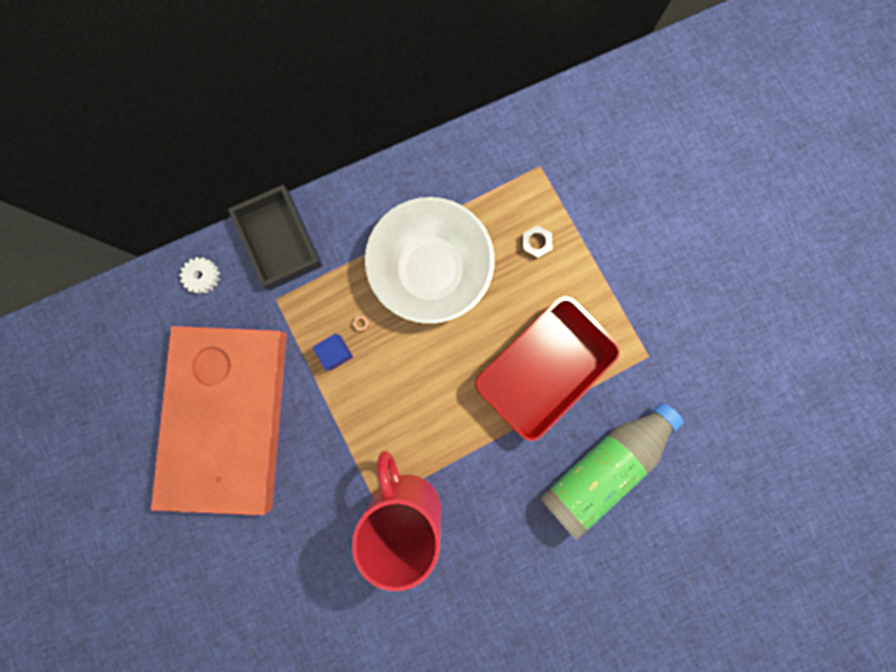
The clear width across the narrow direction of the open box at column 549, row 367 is 0.085m.
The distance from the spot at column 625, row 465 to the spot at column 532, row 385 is 0.125m.
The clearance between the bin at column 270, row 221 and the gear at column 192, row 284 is 0.045m.
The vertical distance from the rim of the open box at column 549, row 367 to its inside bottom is 0.042m.
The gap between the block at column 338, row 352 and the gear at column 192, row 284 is 0.143m.
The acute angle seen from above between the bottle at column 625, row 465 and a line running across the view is 41 degrees.
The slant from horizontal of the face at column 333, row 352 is 1 degree.
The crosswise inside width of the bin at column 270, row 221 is 0.059m.
